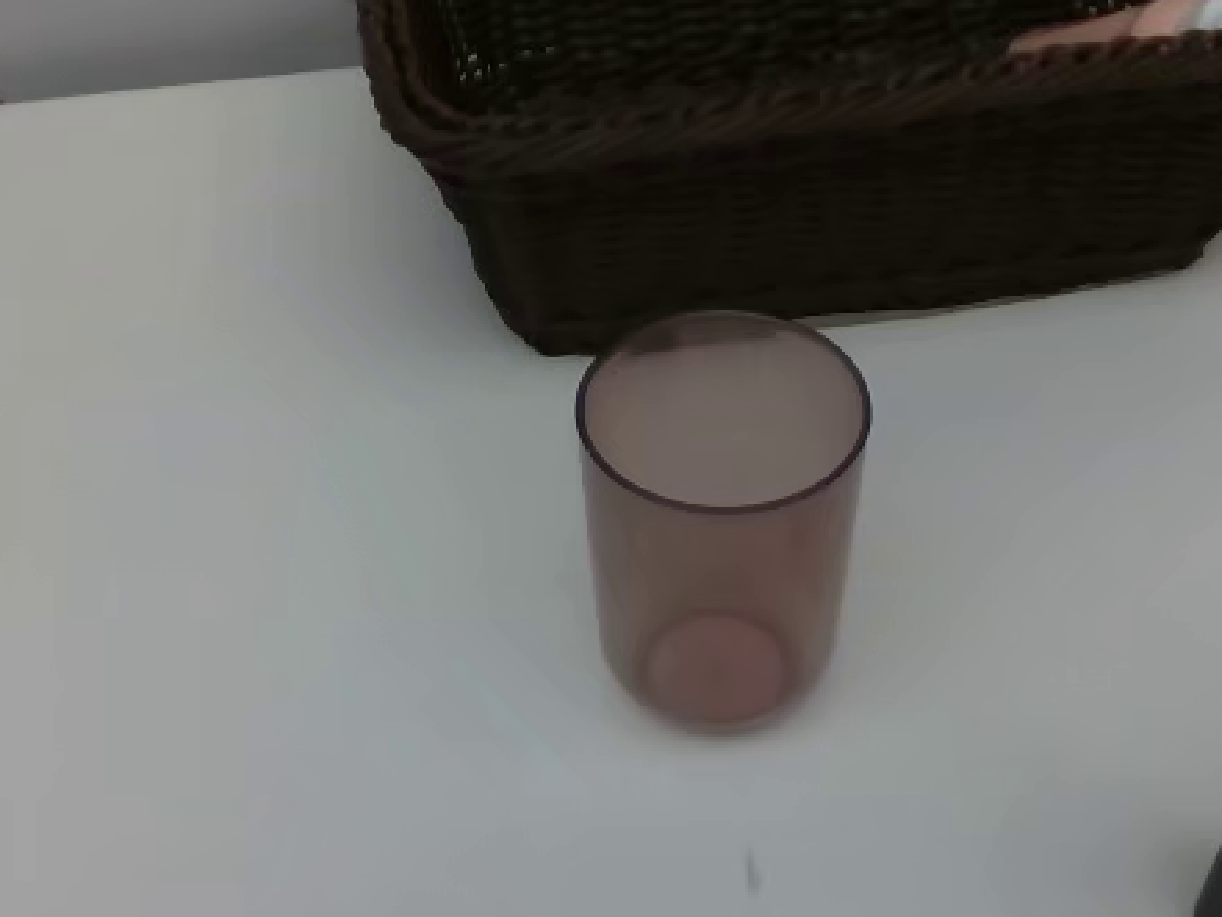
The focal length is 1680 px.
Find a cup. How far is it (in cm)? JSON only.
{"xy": [724, 422], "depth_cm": 43.0}
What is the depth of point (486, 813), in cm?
44.4
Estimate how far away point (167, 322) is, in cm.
57.5
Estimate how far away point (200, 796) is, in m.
0.450
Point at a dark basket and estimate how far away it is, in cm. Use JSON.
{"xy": [669, 109], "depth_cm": 46.7}
